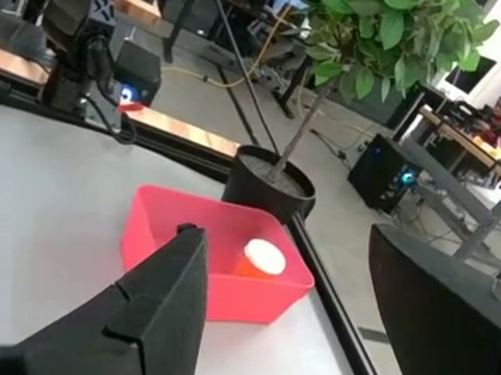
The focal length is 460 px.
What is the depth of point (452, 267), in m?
0.080
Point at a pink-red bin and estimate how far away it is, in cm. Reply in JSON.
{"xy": [248, 299], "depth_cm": 44.1}
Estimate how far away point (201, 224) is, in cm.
51.6
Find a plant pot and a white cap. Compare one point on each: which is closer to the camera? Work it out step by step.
Plant pot: pixel (261, 194), depth ≈ 55.1 cm
White cap: pixel (263, 253), depth ≈ 47.2 cm
Compare the depths: 47.2 < 55.1
Closer: white cap
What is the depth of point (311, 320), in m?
0.526
